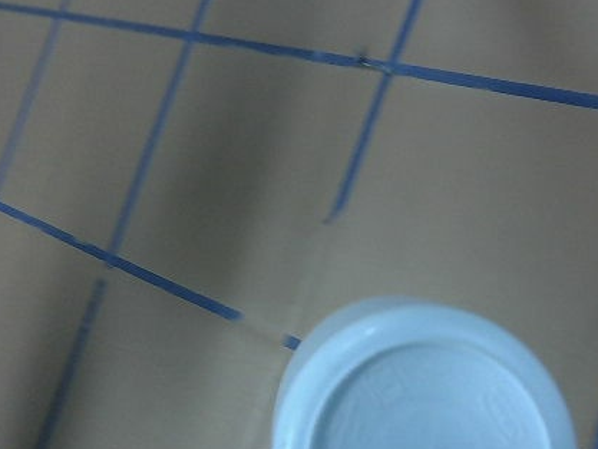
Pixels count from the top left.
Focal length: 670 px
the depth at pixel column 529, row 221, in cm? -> about 45 cm
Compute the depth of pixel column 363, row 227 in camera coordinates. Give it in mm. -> about 524 mm
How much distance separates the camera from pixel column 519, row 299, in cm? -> about 44 cm
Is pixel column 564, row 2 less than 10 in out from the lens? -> no
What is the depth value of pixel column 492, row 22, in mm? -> about 502 mm
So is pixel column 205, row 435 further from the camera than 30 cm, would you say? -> yes
